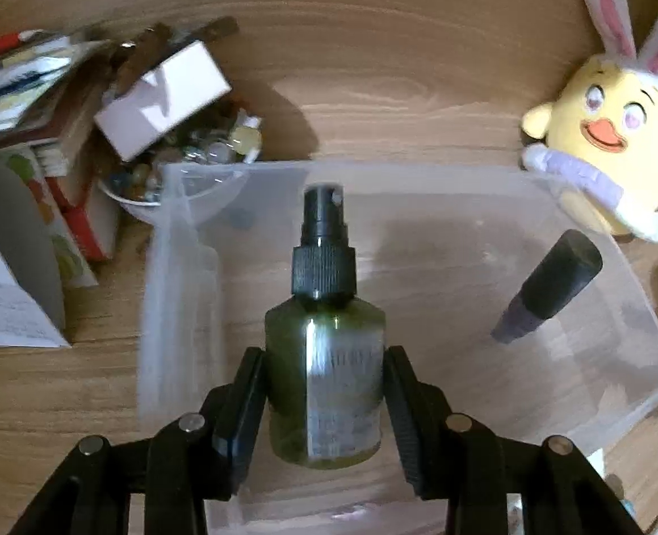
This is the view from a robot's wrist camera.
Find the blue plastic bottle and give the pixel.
I don't see any blue plastic bottle in this image.
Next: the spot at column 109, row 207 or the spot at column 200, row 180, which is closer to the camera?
The spot at column 200, row 180 is closer.
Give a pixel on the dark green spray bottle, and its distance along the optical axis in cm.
column 325, row 356, 9.8 cm
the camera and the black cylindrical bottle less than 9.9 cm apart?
no
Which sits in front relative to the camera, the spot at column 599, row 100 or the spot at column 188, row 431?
Closer: the spot at column 188, row 431
